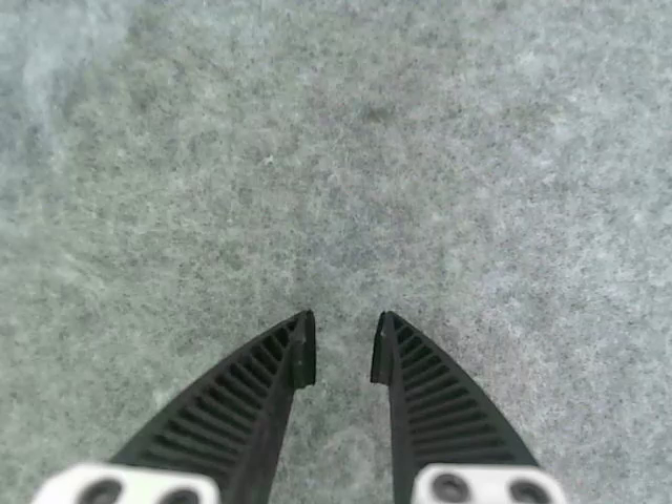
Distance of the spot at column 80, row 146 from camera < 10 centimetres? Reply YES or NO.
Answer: NO.
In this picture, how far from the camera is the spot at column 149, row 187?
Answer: 13.2 centimetres.
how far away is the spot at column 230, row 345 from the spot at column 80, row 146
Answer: 6.8 centimetres.
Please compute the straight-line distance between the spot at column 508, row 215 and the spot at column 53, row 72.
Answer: 13.8 centimetres.
